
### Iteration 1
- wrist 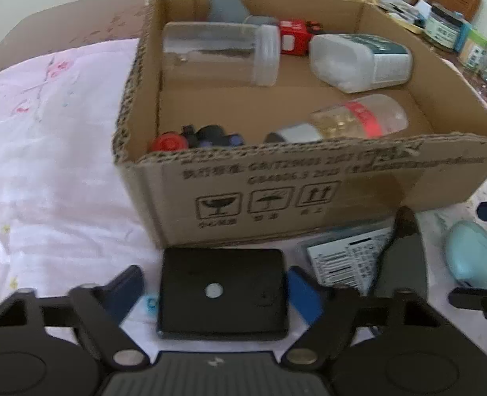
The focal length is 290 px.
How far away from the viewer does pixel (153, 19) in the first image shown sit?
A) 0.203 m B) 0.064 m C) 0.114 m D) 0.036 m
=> A) 0.203 m

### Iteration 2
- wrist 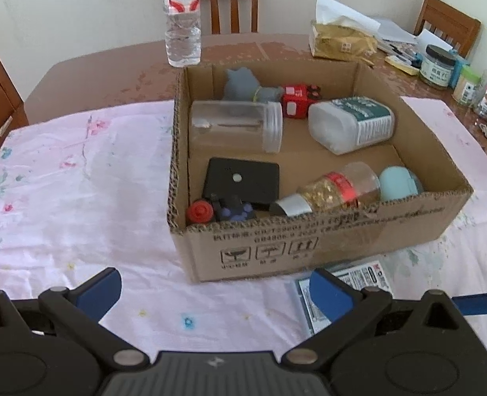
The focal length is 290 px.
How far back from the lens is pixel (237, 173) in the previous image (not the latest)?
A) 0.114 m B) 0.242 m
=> A) 0.114 m
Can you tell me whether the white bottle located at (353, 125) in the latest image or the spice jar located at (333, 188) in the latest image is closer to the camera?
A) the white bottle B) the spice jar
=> B) the spice jar

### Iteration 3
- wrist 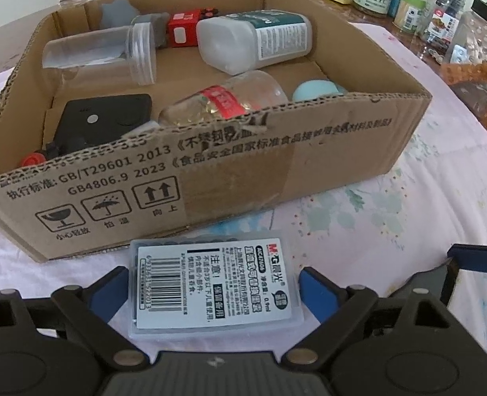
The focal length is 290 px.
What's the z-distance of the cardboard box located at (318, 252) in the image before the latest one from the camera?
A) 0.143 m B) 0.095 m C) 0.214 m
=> C) 0.214 m
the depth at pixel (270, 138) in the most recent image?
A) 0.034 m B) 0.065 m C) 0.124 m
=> C) 0.124 m
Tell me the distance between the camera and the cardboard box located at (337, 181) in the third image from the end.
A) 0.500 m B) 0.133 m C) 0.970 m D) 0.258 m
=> B) 0.133 m
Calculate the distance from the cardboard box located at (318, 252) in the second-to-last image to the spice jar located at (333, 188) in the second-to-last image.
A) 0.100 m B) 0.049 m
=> B) 0.049 m
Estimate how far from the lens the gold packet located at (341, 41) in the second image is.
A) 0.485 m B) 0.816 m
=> A) 0.485 m
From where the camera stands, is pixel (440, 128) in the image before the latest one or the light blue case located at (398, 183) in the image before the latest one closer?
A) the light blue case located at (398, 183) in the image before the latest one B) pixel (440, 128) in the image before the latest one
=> A) the light blue case located at (398, 183) in the image before the latest one
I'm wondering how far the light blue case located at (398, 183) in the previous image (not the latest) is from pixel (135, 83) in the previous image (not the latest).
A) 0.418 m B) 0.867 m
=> A) 0.418 m
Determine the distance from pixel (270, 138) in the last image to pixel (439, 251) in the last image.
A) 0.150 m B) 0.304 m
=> A) 0.150 m
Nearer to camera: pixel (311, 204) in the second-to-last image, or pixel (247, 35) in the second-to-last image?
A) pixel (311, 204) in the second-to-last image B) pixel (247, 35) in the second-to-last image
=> A) pixel (311, 204) in the second-to-last image
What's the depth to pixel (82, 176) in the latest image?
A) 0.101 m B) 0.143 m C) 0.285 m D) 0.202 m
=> A) 0.101 m
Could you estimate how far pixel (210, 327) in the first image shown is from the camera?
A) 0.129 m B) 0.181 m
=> A) 0.129 m
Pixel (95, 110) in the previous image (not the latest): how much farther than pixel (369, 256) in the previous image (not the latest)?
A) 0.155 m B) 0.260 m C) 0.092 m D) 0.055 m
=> A) 0.155 m
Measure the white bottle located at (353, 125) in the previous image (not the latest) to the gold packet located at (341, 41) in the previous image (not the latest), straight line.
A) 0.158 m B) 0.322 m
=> B) 0.322 m
